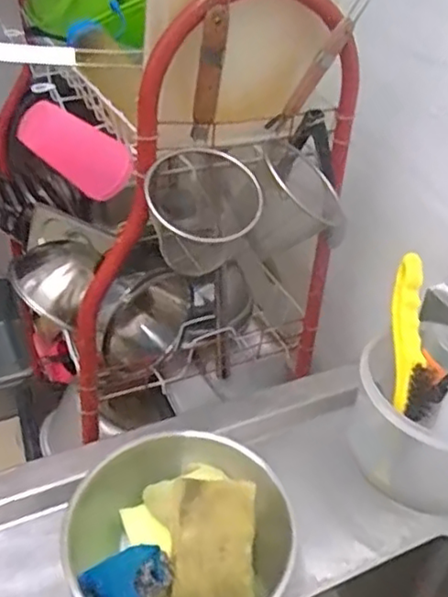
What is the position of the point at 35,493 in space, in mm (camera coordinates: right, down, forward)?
(-187, 193, 663)

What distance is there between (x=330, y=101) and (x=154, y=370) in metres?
0.50

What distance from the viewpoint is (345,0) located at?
72.6cm

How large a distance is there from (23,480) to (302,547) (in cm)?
28.8

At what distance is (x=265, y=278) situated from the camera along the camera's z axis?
1.15 meters

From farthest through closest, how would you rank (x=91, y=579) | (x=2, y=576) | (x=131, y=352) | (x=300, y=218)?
(x=131, y=352) → (x=300, y=218) → (x=2, y=576) → (x=91, y=579)

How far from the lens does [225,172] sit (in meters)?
0.81

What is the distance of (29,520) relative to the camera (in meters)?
0.65

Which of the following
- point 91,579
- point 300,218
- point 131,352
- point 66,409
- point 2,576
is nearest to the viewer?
point 91,579

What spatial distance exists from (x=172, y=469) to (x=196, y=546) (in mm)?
92

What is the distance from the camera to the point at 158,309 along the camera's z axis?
1.02 meters

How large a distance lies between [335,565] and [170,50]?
21.78 inches

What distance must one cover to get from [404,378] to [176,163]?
1.216ft

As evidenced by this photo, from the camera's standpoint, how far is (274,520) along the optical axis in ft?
2.05

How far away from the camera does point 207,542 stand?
1.840 feet

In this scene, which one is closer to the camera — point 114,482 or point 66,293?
point 114,482

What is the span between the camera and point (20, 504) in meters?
0.66

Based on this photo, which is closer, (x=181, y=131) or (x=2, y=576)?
(x=2, y=576)

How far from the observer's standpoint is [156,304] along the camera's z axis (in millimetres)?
1016

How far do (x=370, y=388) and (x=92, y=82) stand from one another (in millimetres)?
576

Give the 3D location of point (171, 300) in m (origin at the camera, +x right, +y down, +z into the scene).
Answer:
(-0.083, 0.002, 1.020)

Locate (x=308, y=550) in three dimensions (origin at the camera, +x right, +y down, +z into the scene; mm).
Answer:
(83, 245, 642)

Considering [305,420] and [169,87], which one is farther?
[305,420]
